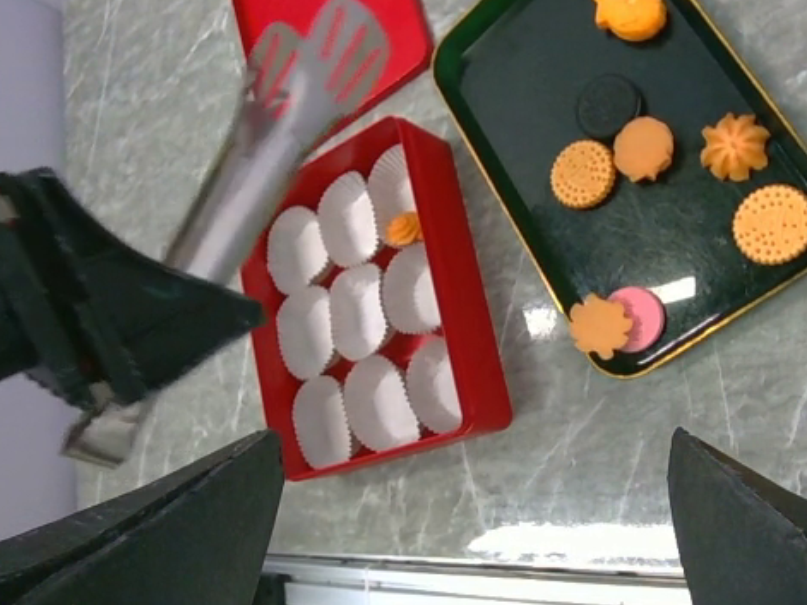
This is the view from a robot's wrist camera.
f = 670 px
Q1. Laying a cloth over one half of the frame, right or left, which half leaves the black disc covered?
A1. right

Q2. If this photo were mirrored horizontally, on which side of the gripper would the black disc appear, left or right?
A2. left

